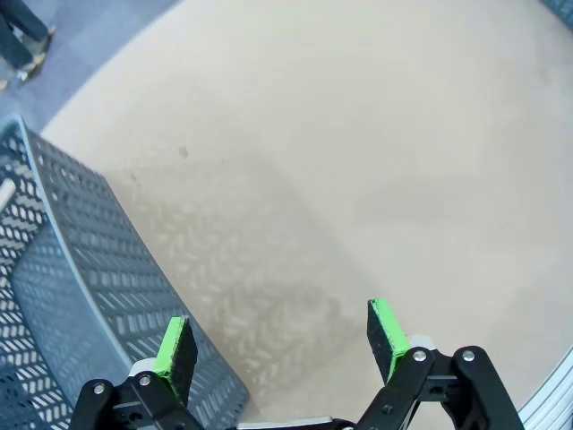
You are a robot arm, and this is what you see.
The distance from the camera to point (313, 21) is 0.304 m.
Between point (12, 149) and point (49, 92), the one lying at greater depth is point (49, 92).
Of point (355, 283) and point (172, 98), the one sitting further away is point (172, 98).
